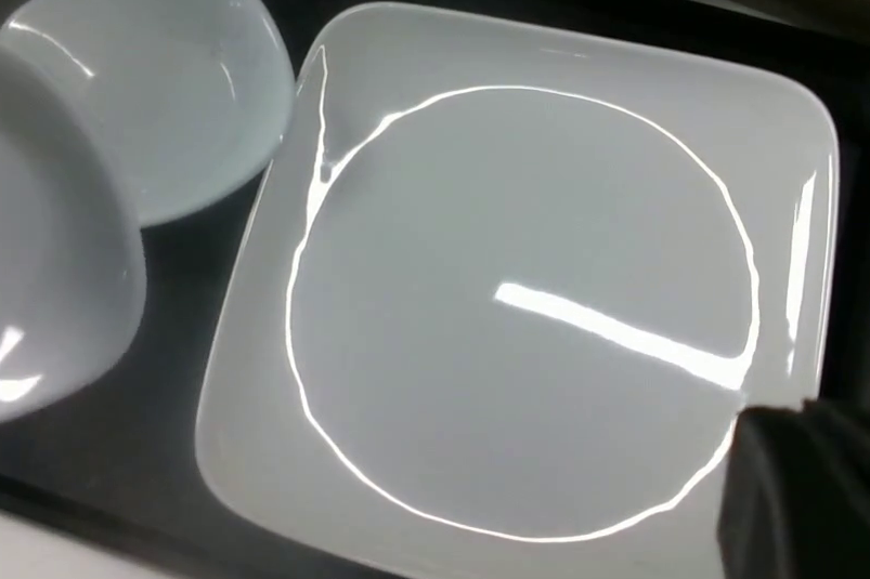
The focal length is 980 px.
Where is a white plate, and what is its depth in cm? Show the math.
Location: (527, 295)
Edge pixels: (239, 256), (818, 371)
Span in the image = sqrt((818 - 239)^2 + (371 - 256)^2) = 590 px
Physical span ≈ 24.5 cm
Distance from the camera = focal length * physical span / span in the image = 980 * 24.5 / 590 = 40.7 cm
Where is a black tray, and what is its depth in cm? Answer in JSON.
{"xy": [88, 466], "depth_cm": 39.9}
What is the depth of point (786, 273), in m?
0.41
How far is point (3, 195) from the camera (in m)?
0.25
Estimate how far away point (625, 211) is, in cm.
42.6
